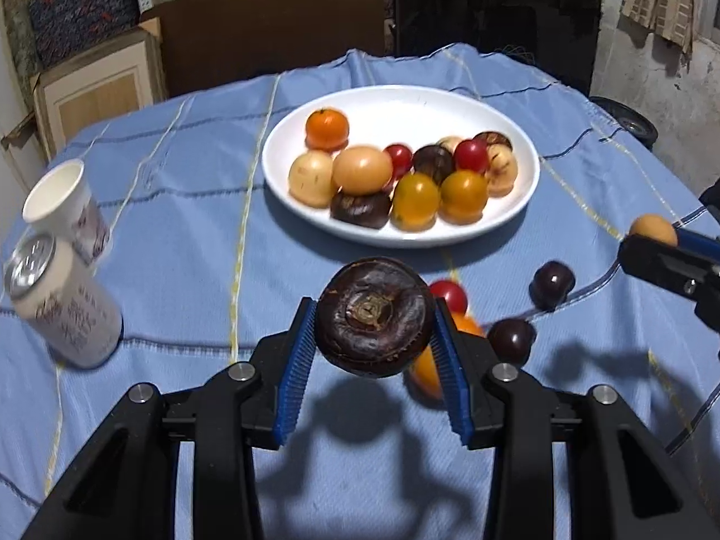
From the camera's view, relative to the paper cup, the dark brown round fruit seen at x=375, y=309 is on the right.
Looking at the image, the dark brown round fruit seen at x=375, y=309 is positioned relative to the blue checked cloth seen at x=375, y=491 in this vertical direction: up.
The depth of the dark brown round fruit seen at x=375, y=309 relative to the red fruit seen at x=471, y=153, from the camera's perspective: closer.
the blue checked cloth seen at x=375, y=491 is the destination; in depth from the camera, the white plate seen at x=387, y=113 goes closer
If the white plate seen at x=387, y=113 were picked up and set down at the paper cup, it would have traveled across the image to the left.
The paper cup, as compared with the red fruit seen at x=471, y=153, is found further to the left in the image.
